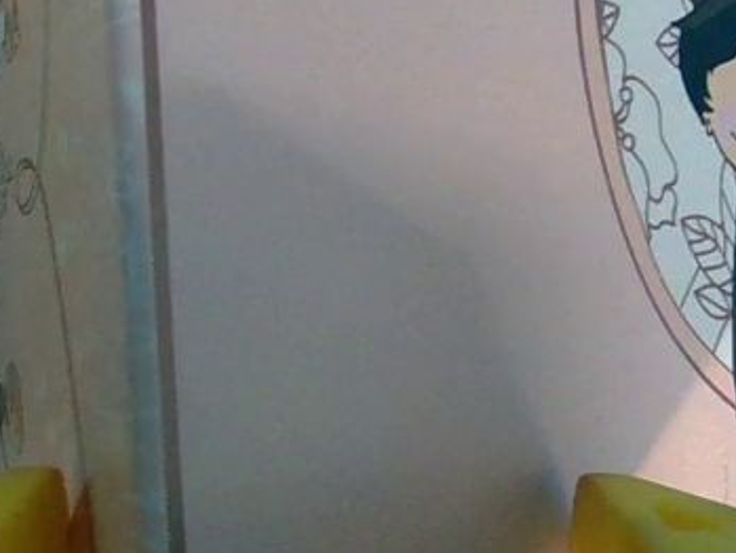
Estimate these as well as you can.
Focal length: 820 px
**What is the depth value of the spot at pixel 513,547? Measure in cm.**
Approximately 9.3 centimetres.

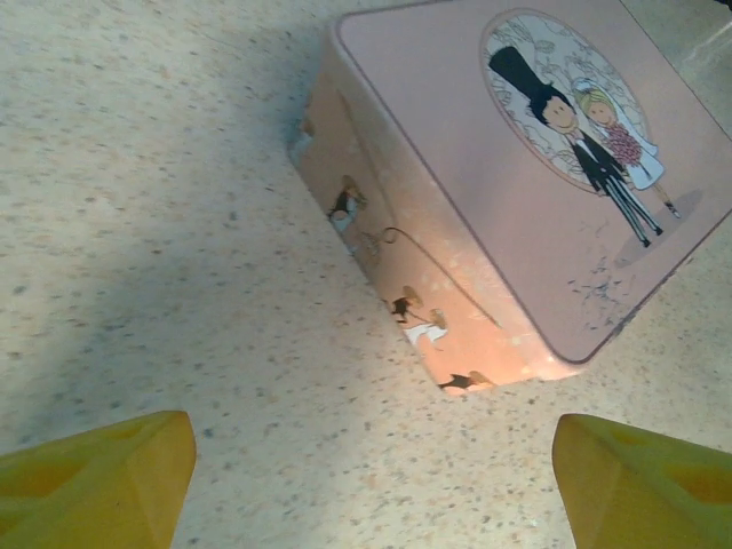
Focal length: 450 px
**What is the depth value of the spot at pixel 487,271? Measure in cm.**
Approximately 17.0 centimetres.

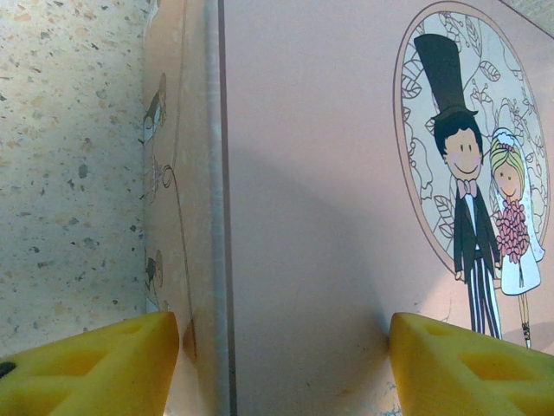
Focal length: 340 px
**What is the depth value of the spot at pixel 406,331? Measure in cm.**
Approximately 8.2 centimetres.

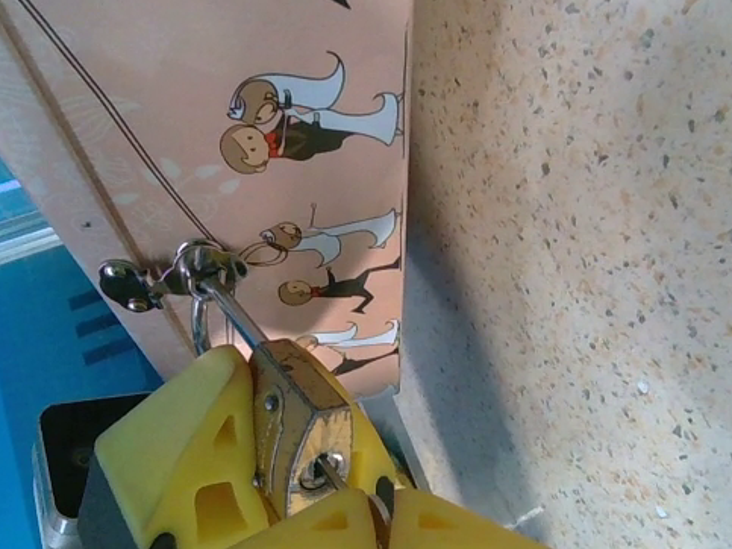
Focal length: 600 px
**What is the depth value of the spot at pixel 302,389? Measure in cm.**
Approximately 10.8 centimetres.

